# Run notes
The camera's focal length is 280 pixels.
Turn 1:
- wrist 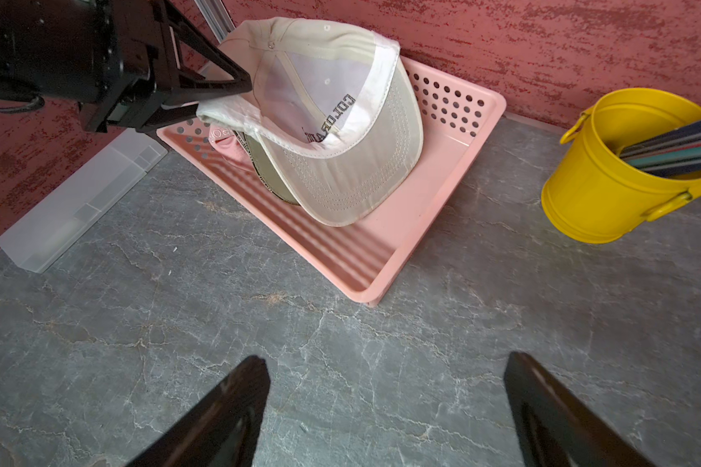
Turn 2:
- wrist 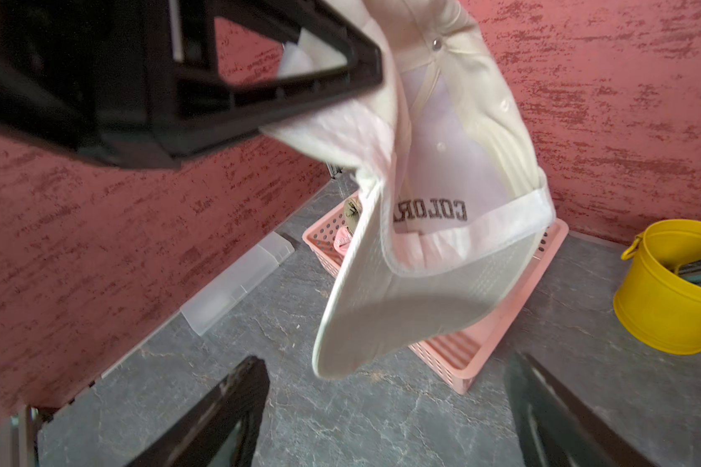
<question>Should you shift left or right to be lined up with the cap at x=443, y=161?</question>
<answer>With the gripper as reference, the cap at x=443, y=161 sits to the right.</answer>
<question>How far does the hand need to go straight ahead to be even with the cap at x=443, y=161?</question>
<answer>The cap at x=443, y=161 lies ahead of the gripper tips, along the gripper axis, by 11.4 centimetres.</answer>
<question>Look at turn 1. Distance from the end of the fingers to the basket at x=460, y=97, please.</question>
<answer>The basket at x=460, y=97 lies roughly 31.1 centimetres from the fingertips.</answer>
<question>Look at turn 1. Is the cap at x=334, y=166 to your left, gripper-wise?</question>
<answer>yes</answer>
